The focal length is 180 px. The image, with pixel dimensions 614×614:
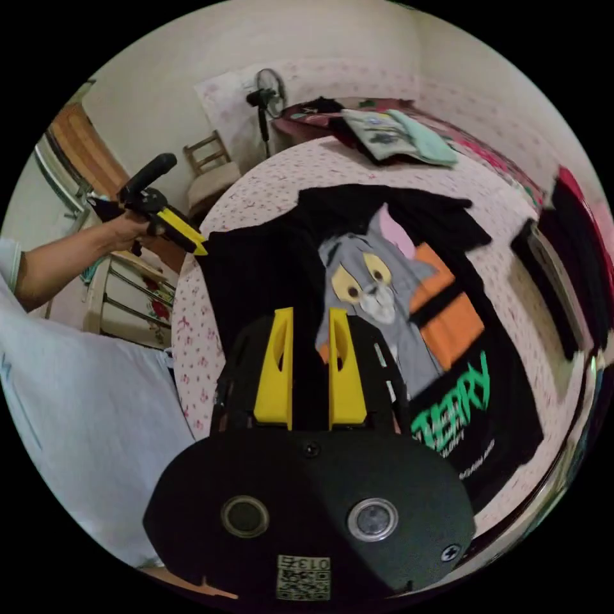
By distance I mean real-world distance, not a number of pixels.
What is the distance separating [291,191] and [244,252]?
20.0cm

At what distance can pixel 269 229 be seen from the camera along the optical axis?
0.308m

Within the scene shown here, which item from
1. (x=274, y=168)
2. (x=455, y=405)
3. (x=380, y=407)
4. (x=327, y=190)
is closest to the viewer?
(x=380, y=407)

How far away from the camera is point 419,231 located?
264 mm

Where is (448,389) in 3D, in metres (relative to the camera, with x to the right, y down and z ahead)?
(0.185, 0.102, 0.179)

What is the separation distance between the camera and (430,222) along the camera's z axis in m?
0.265

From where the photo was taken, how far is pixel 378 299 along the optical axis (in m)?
0.235

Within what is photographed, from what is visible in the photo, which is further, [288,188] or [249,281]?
[288,188]

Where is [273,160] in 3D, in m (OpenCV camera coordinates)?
(-0.109, -0.476, 0.446)

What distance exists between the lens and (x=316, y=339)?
227 millimetres

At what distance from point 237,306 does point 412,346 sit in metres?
0.255

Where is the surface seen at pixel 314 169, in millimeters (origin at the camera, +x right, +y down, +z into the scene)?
(19, -375, 390)

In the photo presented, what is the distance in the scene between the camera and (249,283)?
0.271 meters

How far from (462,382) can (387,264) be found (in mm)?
202

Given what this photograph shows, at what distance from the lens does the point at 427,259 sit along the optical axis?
245 mm

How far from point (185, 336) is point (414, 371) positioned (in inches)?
13.96

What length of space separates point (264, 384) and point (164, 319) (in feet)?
2.609

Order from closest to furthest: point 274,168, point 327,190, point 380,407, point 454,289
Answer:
1. point 380,407
2. point 454,289
3. point 327,190
4. point 274,168

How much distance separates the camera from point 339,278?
25.4 centimetres

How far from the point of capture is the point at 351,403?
0.063m

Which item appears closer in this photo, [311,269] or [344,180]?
[311,269]

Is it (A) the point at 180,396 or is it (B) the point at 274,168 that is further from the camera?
(B) the point at 274,168

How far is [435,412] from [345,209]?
352 mm
